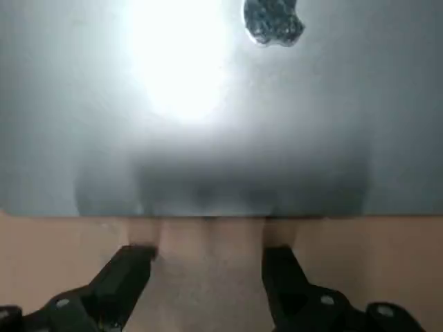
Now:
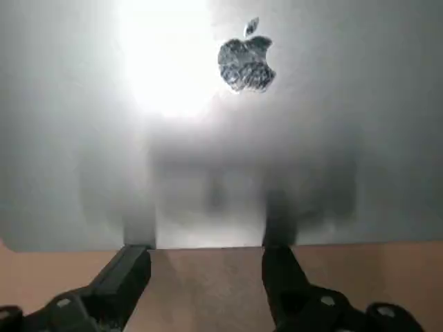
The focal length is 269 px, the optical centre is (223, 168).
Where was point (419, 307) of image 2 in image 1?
[432, 239]
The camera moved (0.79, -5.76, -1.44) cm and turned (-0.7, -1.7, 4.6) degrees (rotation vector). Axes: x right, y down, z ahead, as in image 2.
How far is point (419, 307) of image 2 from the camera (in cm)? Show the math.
In image 1: (432, 239)
Lens distortion: small
Corrected for the turn = (432, 239) rotated by (0.7, 1.7, -4.6) degrees = (450, 220)
Parallax in y = 220 - 307 = -87 px
Pixels from centre = 220 - 168 = 52 px
Depth = (focal length * move down - pixels from centre * move ahead) / parallax = (269 * (-5.76) - 52 * (-1.44)) / (-87) = (-1549.44 - (-74.88)) / (-87) = -1474.56 / (-87) = 16.9 cm
